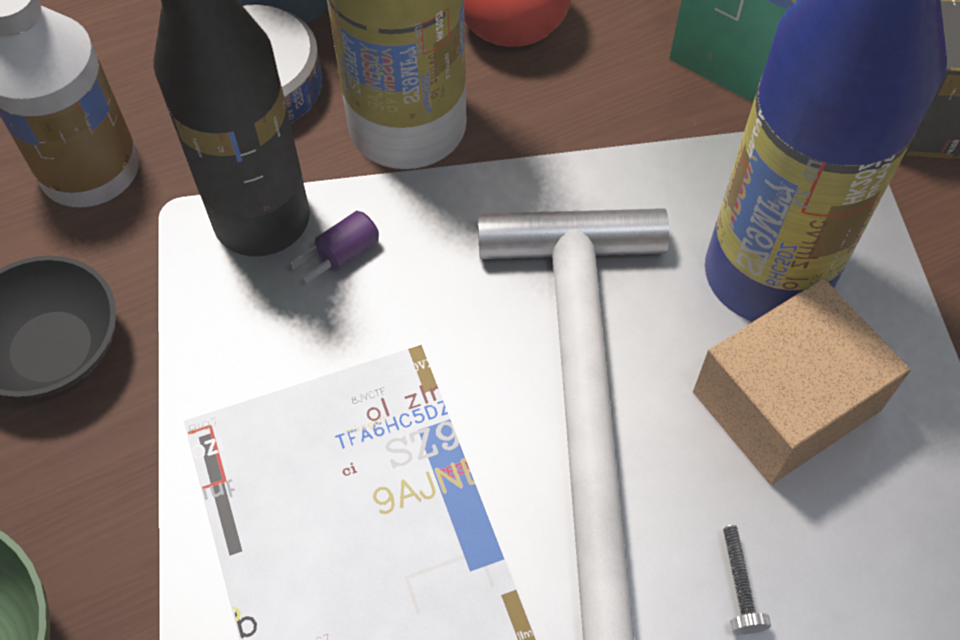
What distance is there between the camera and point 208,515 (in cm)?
58.0

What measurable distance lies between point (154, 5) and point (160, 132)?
0.113 m

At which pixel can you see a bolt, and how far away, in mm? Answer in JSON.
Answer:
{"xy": [743, 588], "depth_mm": 558}

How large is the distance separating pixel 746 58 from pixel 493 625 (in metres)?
0.383

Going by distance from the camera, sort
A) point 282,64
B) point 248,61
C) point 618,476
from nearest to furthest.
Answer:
1. point 248,61
2. point 618,476
3. point 282,64

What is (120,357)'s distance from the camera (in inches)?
25.12

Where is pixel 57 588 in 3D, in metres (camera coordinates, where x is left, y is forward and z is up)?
(0.215, 0.572, -0.137)

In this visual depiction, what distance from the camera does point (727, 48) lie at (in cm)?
70.6

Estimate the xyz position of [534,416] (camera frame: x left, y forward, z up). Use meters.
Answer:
(-0.030, 0.619, -0.053)

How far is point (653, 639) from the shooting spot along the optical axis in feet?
1.832

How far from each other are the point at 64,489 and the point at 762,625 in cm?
36.7

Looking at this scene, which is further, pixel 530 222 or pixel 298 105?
pixel 298 105

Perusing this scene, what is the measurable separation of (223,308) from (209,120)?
13.1 centimetres

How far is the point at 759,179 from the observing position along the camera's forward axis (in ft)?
1.823

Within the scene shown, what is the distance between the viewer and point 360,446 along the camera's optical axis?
23.53 inches

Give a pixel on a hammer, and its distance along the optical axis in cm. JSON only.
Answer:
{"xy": [585, 382], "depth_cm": 60.1}

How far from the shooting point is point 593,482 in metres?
0.572

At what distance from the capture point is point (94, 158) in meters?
0.659

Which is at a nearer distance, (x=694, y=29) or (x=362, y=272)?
(x=362, y=272)
